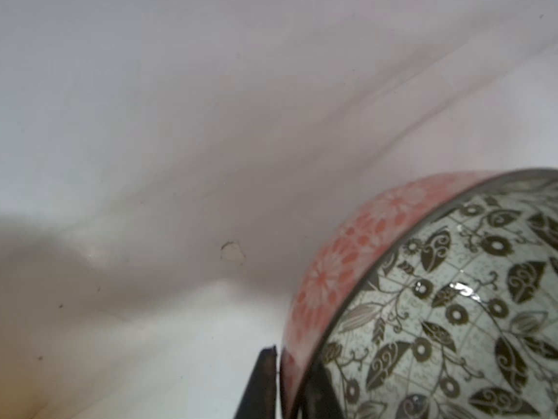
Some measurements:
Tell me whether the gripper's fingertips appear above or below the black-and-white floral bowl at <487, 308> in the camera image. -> below
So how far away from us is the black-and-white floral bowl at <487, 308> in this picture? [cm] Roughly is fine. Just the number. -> 13
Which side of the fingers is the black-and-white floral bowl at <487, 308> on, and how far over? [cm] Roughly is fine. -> right 8
